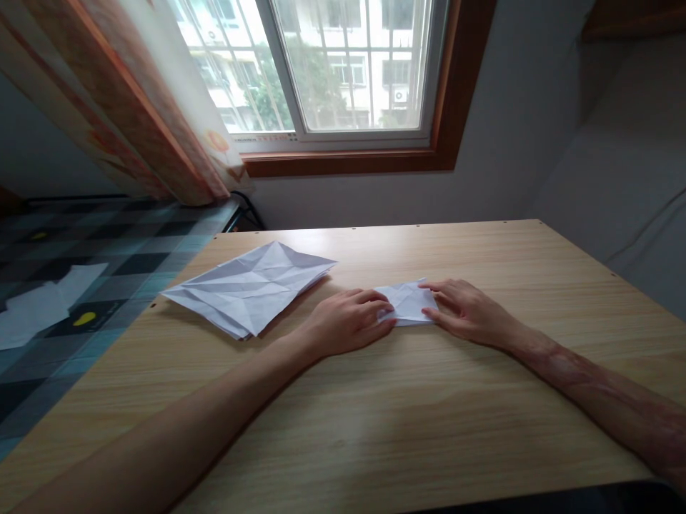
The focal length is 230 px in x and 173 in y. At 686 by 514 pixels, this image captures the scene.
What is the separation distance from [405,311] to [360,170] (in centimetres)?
98.5

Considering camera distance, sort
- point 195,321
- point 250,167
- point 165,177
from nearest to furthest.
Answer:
point 195,321 → point 165,177 → point 250,167

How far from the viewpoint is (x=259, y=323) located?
1.264 ft

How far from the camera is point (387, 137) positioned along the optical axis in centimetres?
103.9

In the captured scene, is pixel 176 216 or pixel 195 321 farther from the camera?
pixel 176 216

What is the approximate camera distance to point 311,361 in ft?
1.040

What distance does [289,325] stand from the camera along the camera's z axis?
400 millimetres

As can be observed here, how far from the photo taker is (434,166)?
1.033 metres

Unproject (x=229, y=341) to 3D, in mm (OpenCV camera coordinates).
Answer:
(-169, 172, 391)

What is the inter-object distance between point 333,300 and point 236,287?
0.708 ft

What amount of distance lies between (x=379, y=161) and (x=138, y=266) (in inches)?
40.20

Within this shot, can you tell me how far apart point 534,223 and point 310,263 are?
629 millimetres

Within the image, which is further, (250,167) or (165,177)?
(250,167)

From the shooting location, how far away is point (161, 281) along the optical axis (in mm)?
726

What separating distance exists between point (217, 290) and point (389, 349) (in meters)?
0.338

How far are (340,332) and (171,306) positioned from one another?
1.084ft

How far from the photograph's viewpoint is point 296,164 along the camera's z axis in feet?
3.533

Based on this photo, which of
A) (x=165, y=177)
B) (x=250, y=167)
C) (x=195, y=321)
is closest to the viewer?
(x=195, y=321)

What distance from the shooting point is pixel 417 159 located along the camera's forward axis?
1031 millimetres

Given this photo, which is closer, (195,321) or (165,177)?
(195,321)

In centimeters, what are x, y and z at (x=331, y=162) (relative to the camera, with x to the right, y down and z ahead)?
(-4.2, -56.9, 107.0)

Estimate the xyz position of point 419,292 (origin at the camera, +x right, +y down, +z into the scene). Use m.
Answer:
(0.138, 0.086, 0.393)

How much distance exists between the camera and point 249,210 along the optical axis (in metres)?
1.212
